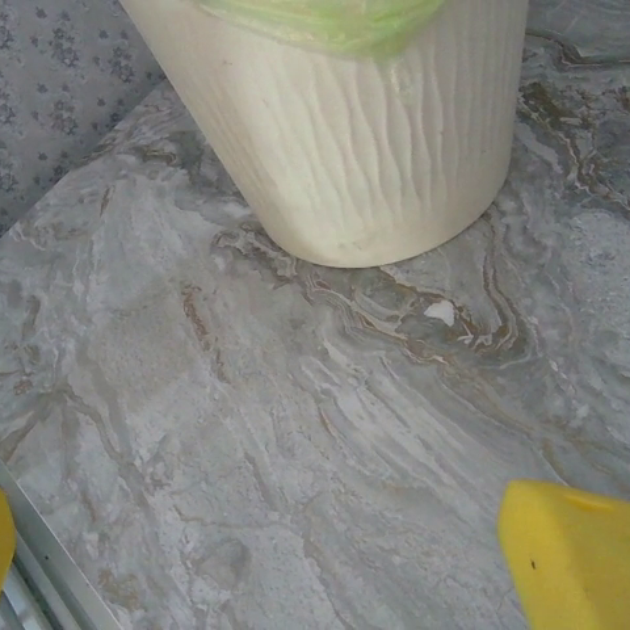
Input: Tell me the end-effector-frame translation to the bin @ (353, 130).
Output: right: 2.2in; up: 1.7in; forward: 8.9in
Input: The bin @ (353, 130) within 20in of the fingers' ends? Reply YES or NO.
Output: YES
